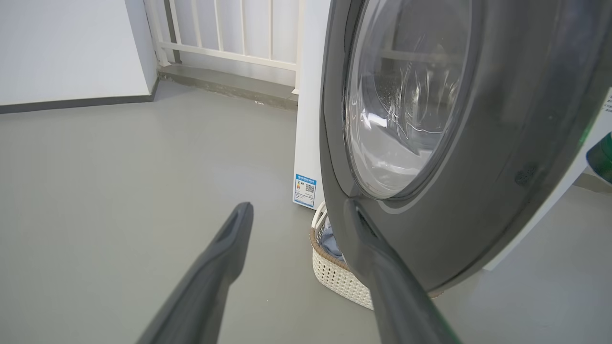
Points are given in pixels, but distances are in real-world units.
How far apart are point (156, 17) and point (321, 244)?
172.0 centimetres

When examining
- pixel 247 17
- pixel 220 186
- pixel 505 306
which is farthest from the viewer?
pixel 247 17

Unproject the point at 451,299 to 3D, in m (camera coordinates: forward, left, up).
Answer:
(0.537, -0.340, -0.305)

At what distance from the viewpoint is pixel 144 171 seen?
2.762 ft

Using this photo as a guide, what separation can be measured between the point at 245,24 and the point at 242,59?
18.6 centimetres

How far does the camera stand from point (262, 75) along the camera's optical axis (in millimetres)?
1523

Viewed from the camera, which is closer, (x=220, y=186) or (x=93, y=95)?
(x=220, y=186)

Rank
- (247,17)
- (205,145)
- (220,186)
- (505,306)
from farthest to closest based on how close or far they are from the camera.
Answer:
(247,17), (205,145), (220,186), (505,306)

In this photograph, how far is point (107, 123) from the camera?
3.730ft

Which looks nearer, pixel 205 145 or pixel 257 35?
pixel 205 145

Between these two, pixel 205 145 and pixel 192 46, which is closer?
pixel 205 145

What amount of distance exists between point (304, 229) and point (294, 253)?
82 mm

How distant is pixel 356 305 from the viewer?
515mm

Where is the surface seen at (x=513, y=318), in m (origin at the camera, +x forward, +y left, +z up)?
(0.507, -0.470, -0.337)

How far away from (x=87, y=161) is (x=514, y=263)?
4.737 feet

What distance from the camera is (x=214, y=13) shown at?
4.322ft

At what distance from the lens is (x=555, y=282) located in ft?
1.93

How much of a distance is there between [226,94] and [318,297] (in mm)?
1384

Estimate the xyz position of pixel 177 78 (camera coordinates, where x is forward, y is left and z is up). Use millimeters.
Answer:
(1583, 856, 608)

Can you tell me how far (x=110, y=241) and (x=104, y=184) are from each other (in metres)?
0.28

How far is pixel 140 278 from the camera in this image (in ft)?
1.72

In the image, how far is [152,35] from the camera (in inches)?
57.72

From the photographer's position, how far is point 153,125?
3.725ft
